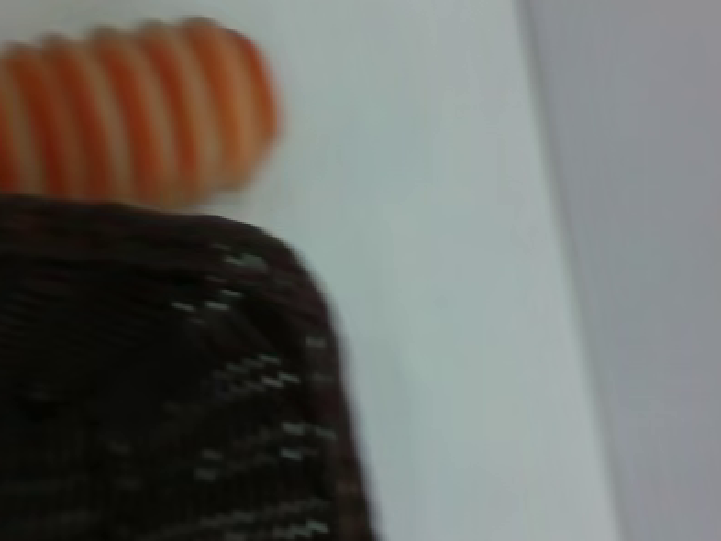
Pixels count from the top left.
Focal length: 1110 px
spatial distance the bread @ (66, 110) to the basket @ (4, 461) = 10.9 centimetres
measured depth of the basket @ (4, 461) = 32.6 centimetres
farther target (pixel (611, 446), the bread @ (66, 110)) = pixel (611, 446)
